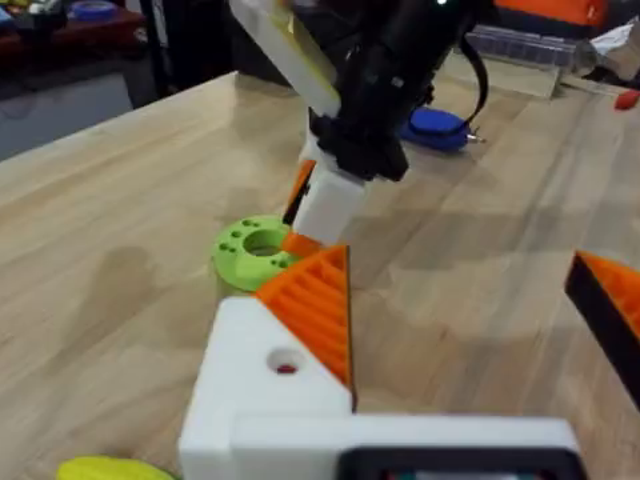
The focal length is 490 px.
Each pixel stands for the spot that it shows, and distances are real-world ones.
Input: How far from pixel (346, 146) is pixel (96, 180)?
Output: About 0.352 m apart.
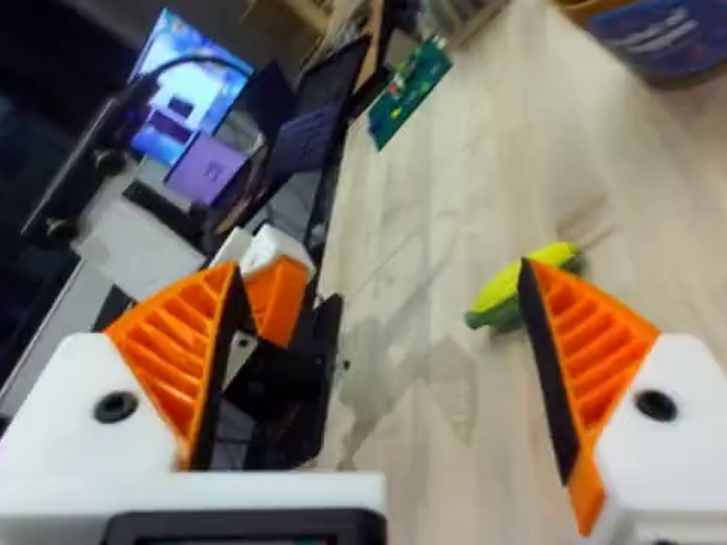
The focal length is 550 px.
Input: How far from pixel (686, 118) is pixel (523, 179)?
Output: About 0.145 m apart.
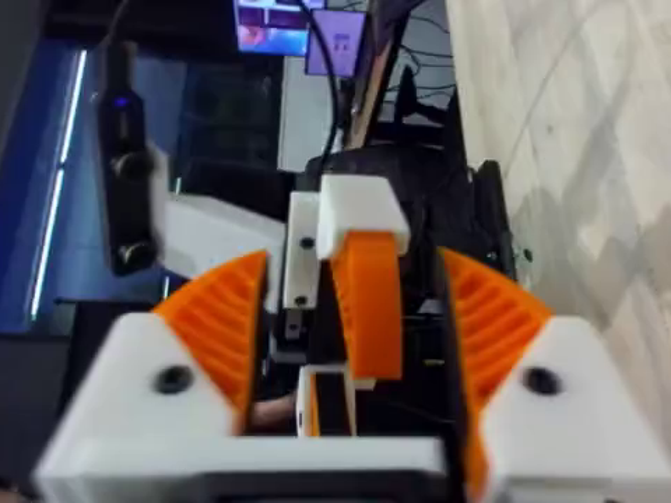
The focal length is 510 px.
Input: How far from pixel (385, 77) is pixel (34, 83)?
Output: About 1.841 m apart.
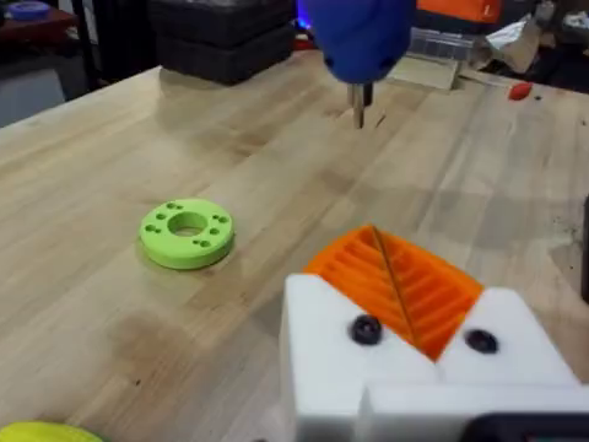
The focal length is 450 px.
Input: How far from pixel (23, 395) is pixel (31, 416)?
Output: About 0.019 m apart.
